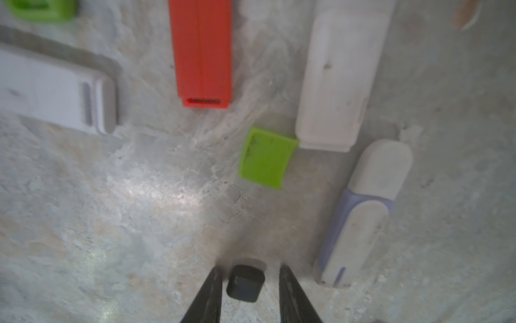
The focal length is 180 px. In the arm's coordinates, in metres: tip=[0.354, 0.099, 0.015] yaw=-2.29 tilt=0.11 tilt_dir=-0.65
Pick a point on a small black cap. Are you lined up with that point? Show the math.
Small black cap: pixel (245, 284)
Where the gripper would land: (251, 274)
Error right in the picture ≈ -0.004 m
Error up in the picture ≈ 0.000 m
Picture right, in the arm's axes = (cos(yaw), sin(yaw)) = (cos(-2.29), sin(-2.29)) = (-0.659, -0.752)
Picture up, in the arm's axes = (-sin(yaw), cos(yaw)) = (0.752, -0.659)
Move = error right × picture right + error up × picture up = -0.004 × (-0.659, -0.752) + 0.000 × (0.752, -0.659) = (0.003, 0.003) m
New position = tip + move = (0.354, 0.099) + (0.003, 0.003) = (0.357, 0.102) m
Length of the move = √(0.003² + 0.003²) = 0.004 m
Lined up (within 0.02 m)? 0.004 < 0.02, so yes
